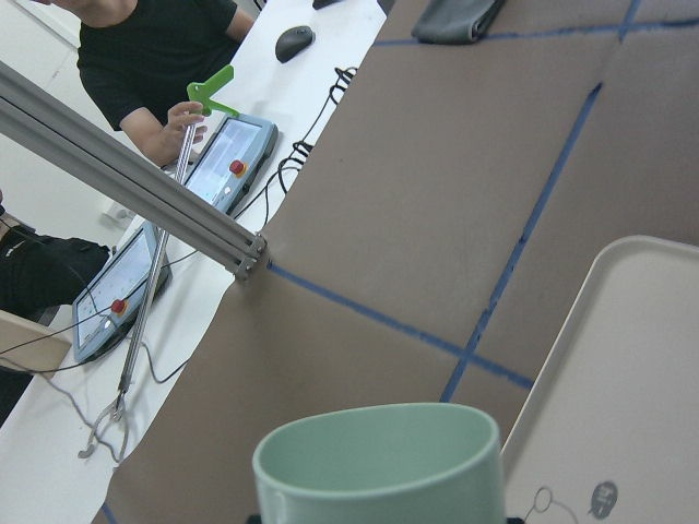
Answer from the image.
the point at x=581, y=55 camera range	580 mm
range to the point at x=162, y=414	729 mm
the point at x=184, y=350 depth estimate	959 mm
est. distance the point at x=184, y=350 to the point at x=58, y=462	370 mm
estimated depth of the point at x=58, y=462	1023 mm
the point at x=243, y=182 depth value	1041 mm
